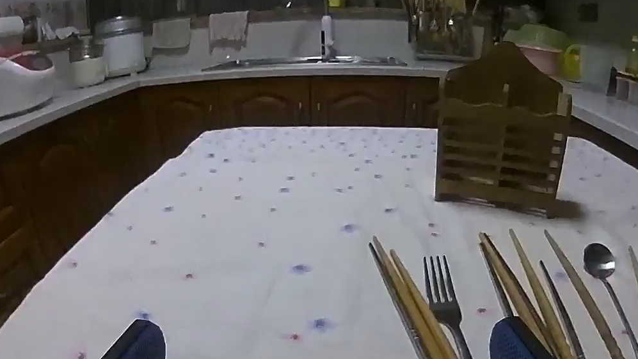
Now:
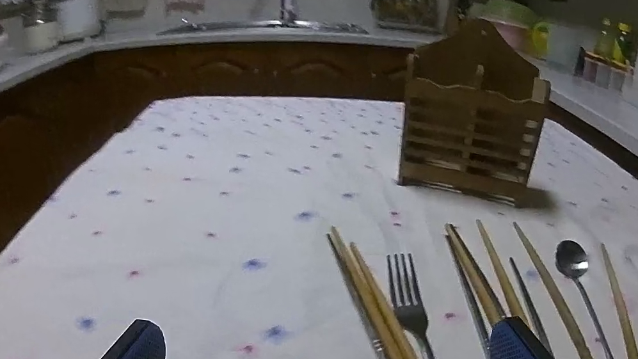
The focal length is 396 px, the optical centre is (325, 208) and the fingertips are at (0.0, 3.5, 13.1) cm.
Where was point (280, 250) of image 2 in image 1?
[325, 256]
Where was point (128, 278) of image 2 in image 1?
[184, 280]
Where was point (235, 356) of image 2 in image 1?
[282, 343]
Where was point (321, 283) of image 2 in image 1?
[362, 283]
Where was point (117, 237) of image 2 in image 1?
[172, 246]
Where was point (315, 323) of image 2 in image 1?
[356, 316]
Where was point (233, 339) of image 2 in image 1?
[281, 329]
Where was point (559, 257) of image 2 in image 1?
[587, 259]
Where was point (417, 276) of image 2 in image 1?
[451, 277]
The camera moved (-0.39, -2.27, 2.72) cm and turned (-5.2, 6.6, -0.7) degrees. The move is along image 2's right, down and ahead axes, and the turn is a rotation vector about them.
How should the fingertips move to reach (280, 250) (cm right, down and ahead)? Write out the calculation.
Match in image 1: (325, 256)
Lens distortion: small
With the camera's turn undone = (325, 256) rotated by (5.2, -6.6, 0.7) degrees = (279, 220)
Shift in y = 220 - 250 = -30 px
Pixels from centre = 220 - 208 = 12 px
Depth = (focal length * move down - pixels from centre * move ahead) / shift = (396 * (-2.27) - 12 * 2.72) / (-30) = (-898.92 - 32.64) / (-30) = -931.56 / (-30) = 31.1 cm
Right of the camera = (x - centre x) * depth / focal length = (280 - 325) * 31.1 / 396 = -3.5 cm
Down from the camera = (y - centre y) * depth / focal length = (250 - 208) * 31.1 / 396 = 3.3 cm
From the fingertips = (right, down, depth) - fingertips = (-3.5, 3.3, 31.1) - (0.0, 3.5, 13.1) = (-3.5, -0.2, 18.0) cm
If I closed now, would that point be between the fingertips? no
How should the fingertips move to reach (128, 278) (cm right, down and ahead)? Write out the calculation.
Match in image 1: (184, 280)
Lens distortion: too large to triangulate
Depth by eye ~ 26.2 cm
Right of the camera ~ -14.4 cm
Down from the camera ~ 5.2 cm
From the fingertips = (right, down, depth) - fingertips = (-14.4, 5.2, 26.2) - (0.0, 3.5, 13.1) = (-14.4, 1.7, 13.1) cm
If I closed now, would that point be between the fingertips? no
